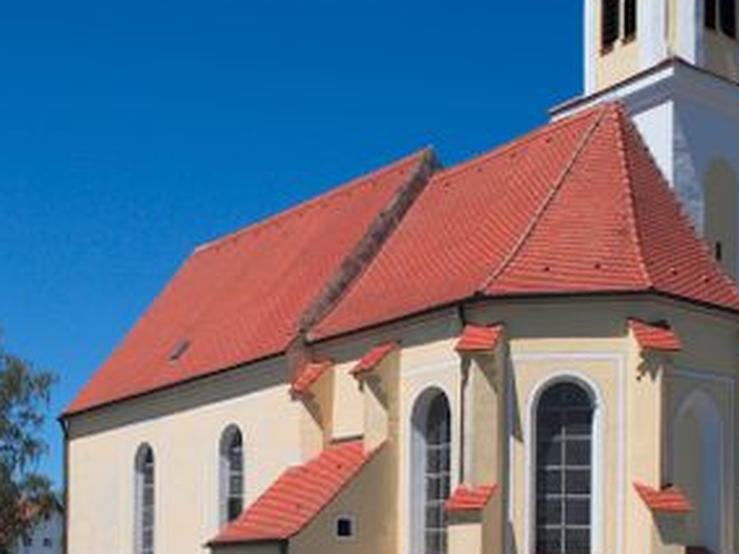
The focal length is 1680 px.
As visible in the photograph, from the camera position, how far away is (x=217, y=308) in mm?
43082

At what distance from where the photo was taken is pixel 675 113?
35.5m

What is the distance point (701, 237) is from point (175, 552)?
47.2 feet

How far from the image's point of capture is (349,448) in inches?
1294

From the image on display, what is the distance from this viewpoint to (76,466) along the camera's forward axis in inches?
1871

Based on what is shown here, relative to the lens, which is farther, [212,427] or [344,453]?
[212,427]

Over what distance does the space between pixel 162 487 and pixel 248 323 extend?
4.98 m

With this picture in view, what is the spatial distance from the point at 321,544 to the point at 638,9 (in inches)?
543

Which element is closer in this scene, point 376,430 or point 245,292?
point 376,430

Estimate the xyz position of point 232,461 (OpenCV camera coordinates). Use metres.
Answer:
(-3.09, 4.17, 38.16)

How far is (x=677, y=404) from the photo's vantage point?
30251mm

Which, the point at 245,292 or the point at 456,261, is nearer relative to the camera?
the point at 456,261

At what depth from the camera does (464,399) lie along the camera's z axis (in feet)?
97.5

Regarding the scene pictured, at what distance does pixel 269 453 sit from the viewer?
3584 centimetres

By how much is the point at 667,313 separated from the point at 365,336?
646cm

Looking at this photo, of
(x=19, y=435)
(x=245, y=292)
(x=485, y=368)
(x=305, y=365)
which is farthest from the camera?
(x=19, y=435)

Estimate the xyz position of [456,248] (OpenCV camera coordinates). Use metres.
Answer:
(1.71, -0.57, 33.21)

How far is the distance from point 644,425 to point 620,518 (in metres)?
1.64

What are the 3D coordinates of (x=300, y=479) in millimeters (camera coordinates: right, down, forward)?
(-1361, 3971, 33193)

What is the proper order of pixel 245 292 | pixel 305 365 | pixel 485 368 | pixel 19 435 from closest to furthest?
pixel 485 368
pixel 305 365
pixel 245 292
pixel 19 435

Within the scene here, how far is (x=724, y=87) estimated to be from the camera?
119 ft

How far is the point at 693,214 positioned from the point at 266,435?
10171 mm

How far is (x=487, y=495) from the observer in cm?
2906
